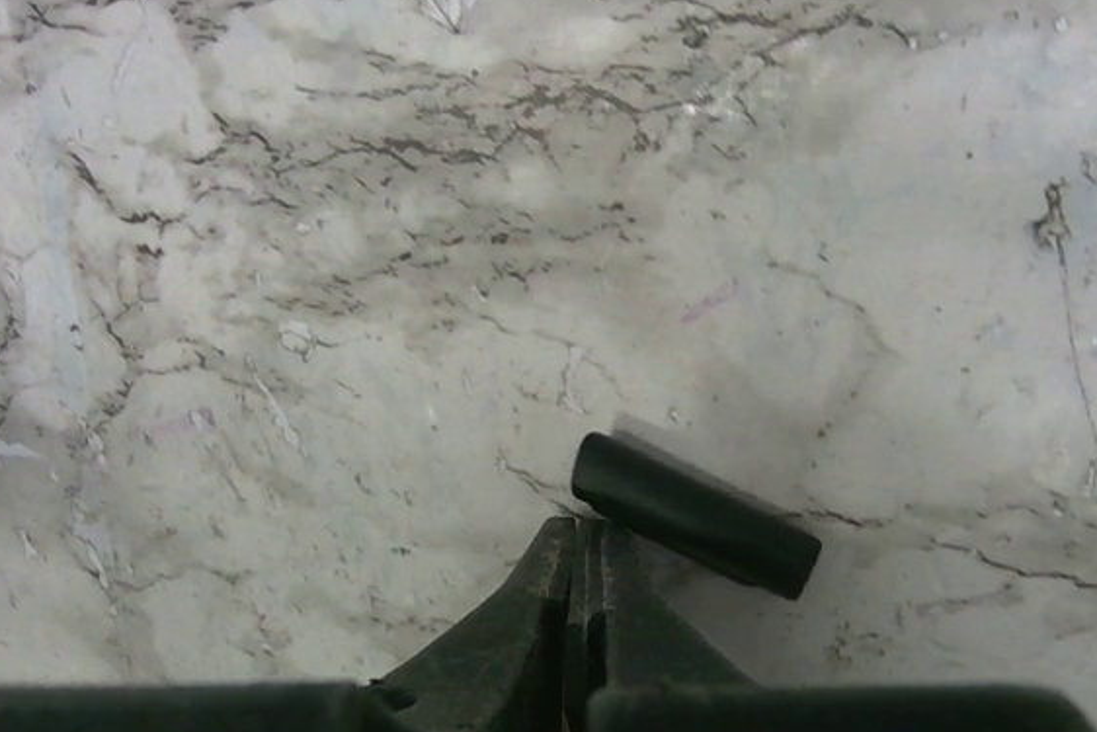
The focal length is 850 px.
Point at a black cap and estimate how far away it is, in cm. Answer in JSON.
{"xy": [693, 518], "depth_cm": 13.6}
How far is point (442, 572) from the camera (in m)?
0.167
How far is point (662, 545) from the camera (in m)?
0.141
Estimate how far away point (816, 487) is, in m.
0.136
